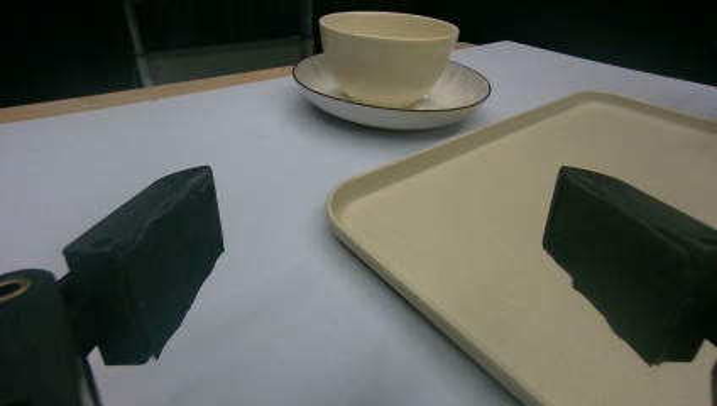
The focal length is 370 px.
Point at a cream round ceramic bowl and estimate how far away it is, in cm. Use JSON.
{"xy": [386, 48], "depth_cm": 27.5}
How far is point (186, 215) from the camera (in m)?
0.071
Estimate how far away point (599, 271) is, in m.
0.078
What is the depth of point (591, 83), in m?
0.475
